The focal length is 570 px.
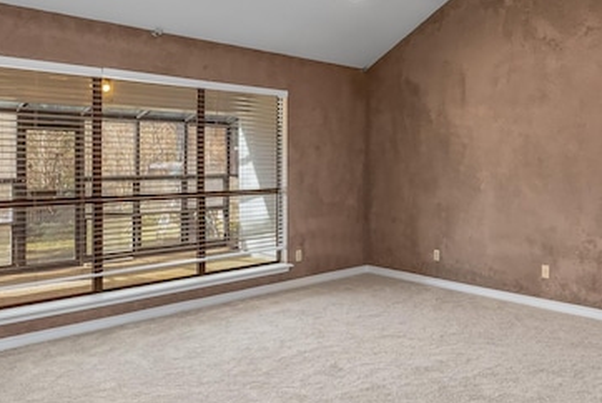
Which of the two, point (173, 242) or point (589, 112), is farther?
point (173, 242)

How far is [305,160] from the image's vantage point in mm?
6179

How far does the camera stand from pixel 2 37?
4.30 metres

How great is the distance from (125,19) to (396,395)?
3566mm

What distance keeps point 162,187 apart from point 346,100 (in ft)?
7.30

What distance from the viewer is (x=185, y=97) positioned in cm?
537

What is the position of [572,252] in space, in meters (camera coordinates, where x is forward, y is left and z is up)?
(4.87, -2.39, -0.45)

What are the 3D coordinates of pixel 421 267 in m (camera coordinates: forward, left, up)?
(6.18, -1.32, -0.71)

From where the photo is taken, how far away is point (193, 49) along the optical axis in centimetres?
528

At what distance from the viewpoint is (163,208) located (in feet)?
17.8

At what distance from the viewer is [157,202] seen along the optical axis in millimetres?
5304

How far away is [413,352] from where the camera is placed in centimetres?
403

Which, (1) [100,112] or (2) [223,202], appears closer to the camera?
(1) [100,112]

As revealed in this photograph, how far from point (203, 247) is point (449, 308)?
2.33 m

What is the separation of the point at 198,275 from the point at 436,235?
2.44 m

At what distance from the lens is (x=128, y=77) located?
4949 millimetres

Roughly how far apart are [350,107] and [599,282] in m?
3.21

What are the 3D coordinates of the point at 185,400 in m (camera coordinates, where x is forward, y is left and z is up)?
(3.37, 0.63, -1.10)

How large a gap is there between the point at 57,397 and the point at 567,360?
10.4 feet

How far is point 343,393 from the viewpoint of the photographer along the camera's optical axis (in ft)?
11.1

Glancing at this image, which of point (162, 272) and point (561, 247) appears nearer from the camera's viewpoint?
point (561, 247)
